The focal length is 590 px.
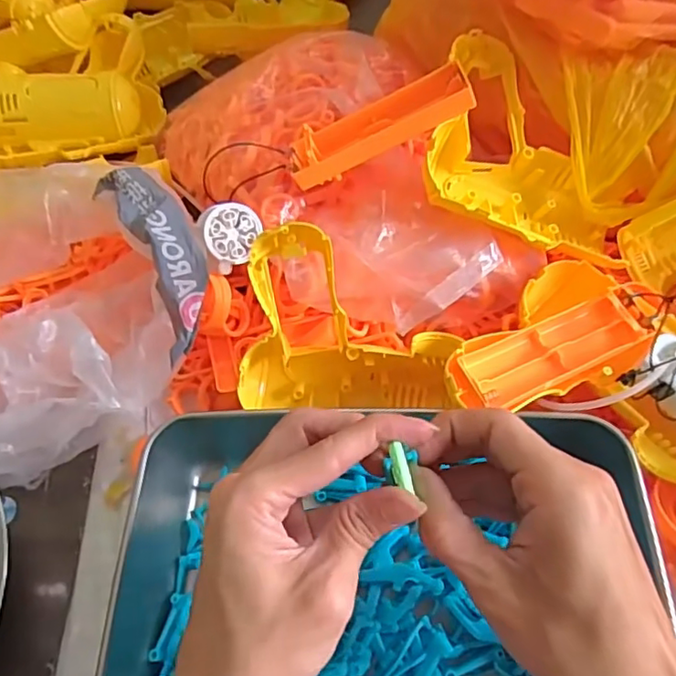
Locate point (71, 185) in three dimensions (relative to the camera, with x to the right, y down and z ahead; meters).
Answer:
(-0.165, -0.094, 0.365)

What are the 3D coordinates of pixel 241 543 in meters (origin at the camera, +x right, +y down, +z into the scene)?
(-0.035, 0.074, 0.212)

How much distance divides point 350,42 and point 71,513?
349mm

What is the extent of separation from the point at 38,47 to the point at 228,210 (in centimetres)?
24.5

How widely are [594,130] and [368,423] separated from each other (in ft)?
0.752

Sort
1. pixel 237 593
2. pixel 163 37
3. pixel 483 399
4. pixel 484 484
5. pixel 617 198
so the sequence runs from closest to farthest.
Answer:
1. pixel 237 593
2. pixel 484 484
3. pixel 483 399
4. pixel 617 198
5. pixel 163 37

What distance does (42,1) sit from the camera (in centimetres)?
48.7

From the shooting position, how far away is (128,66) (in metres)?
0.478

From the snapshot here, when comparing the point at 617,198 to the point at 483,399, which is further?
the point at 617,198

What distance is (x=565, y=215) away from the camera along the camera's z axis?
0.366m

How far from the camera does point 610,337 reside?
32.9cm

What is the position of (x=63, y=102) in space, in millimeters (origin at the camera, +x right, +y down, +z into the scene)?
(-205, -175, 438)

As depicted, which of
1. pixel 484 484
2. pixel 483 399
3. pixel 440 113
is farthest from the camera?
pixel 440 113

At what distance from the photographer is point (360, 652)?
281 millimetres

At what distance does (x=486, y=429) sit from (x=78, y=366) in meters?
0.220

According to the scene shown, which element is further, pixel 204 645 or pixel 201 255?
pixel 201 255

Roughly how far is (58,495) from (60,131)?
27.3 centimetres

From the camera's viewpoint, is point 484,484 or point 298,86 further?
point 298,86

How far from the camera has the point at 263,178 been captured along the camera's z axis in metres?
0.374

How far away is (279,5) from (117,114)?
0.576 feet

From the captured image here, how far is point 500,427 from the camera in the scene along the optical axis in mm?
230

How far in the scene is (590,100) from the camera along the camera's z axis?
1.097 feet

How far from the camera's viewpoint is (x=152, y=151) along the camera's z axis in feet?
1.490
